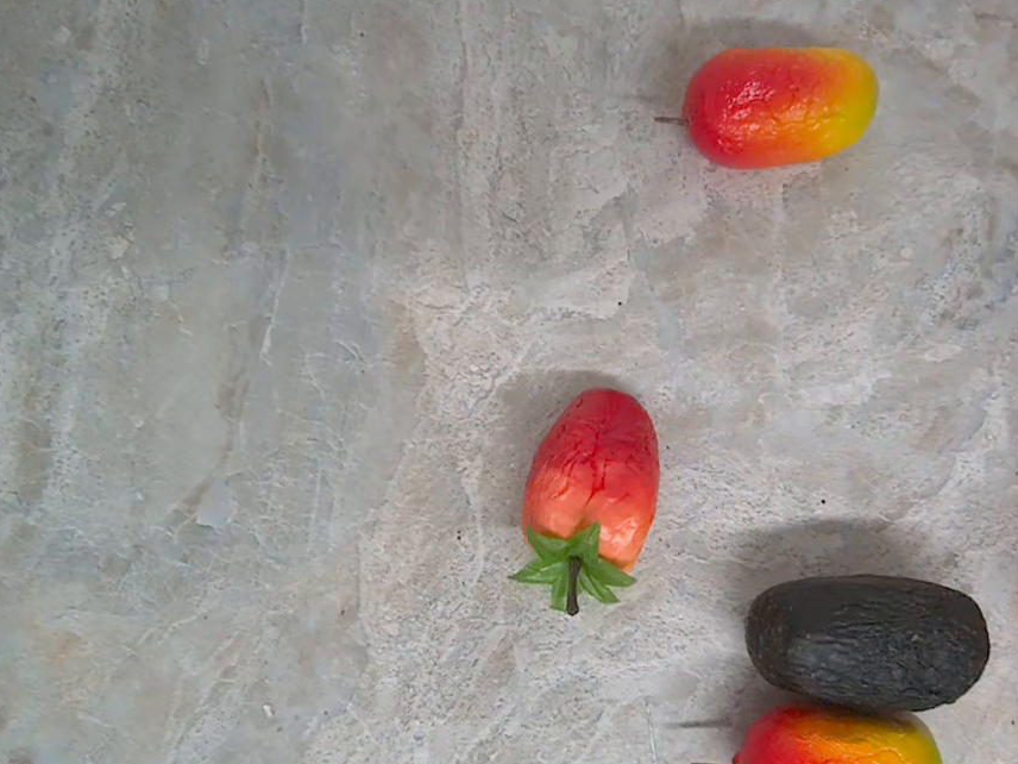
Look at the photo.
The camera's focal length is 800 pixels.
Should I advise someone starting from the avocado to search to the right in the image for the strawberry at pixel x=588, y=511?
no
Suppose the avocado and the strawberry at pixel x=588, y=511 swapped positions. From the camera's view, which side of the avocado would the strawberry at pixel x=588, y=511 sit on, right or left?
right
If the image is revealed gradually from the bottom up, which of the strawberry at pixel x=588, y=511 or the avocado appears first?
the avocado
